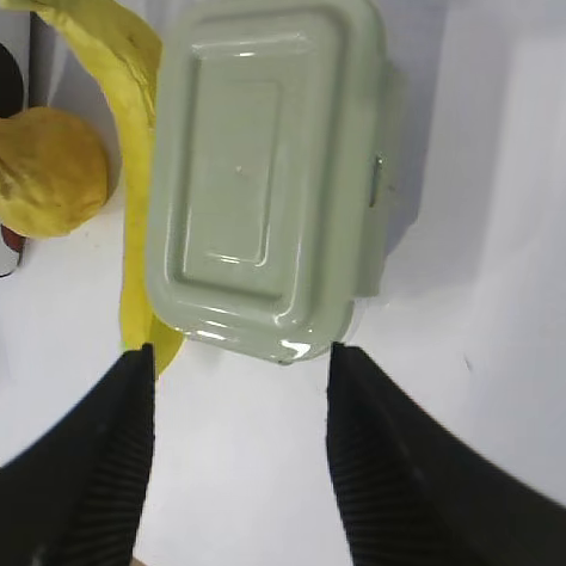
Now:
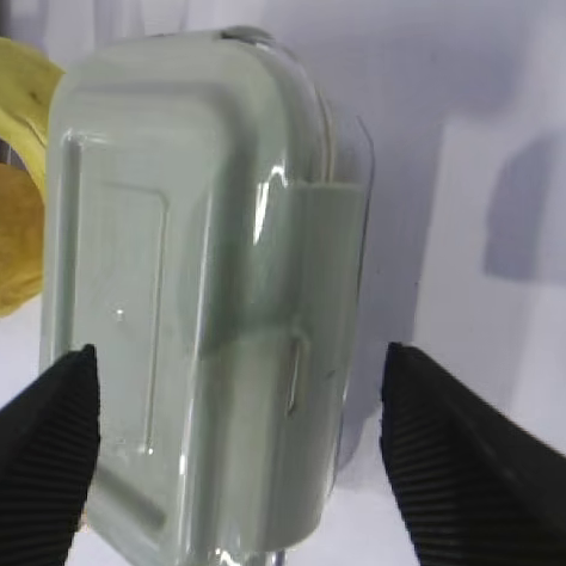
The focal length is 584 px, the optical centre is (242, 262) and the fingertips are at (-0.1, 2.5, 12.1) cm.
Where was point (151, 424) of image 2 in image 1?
[265, 239]
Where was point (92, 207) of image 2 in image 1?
[215, 98]
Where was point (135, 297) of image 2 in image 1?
[252, 155]
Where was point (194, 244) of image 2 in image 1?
[309, 105]
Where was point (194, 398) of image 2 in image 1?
[307, 199]
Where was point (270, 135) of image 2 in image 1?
[363, 29]
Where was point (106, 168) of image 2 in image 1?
[225, 71]
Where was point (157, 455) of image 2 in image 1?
[272, 255]
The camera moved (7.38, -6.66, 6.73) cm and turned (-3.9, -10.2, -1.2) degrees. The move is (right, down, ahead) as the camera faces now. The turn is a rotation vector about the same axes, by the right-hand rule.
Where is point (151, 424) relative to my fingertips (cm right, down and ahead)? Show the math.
Same point in image 1: (265, 239)
Lens distortion: small
With the camera's turn undone = (265, 239) rotated by (3.9, 10.2, 1.2) degrees = (372, 200)
Disparity in y = 200 - 424 = -224 px
Pixels from centre = 200 - 262 = -62 px
Depth = (focal length * move down - pixels from centre * move ahead) / disparity = (584 * (-6.66) - (-62) * 6.73) / (-224) = (-3889.44 - (-417.26)) / (-224) = -3472.18 / (-224) = 15.5 cm
Right of the camera = (x - centre x) * depth / focal length = (151 - 242) * 15.5 / 584 = -2.4 cm
Down from the camera = (y - centre y) * depth / focal length = (424 - 262) * 15.5 / 584 = 4.3 cm
Offset = (right, down, depth) - fingertips = (-2.4, 4.3, 15.5) - (-0.1, 2.5, 12.1) = (-2.3, 1.8, 3.4) cm
Would the fingertips close on that exact spot? no
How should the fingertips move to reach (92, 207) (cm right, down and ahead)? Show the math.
Same point in image 1: (215, 98)
Lens distortion: small
With the camera's turn undone = (215, 98) rotated by (3.9, 10.2, 1.2) degrees = (324, 53)
Disparity in x = 324 - 92 = 232 px
Pixels from centre = 324 - 242 = 82 px
Depth = (focal length * move right - pixels from centre * move ahead) / disparity = (584 * 7.38 - 82 * 6.73) / 232 = (4309.92 - 551.86) / 232 = 3758.06 / 232 = 16.2 cm
Right of the camera = (x - centre x) * depth / focal length = (92 - 242) * 16.2 / 584 = -4.2 cm
Down from the camera = (y - centre y) * depth / focal length = (207 - 262) * 16.2 / 584 = -1.5 cm
Offset = (right, down, depth) - fingertips = (-4.2, -1.5, 16.2) - (-0.1, 2.5, 12.1) = (-4.1, -4.0, 4.1) cm
Would the fingertips close on that exact spot? no
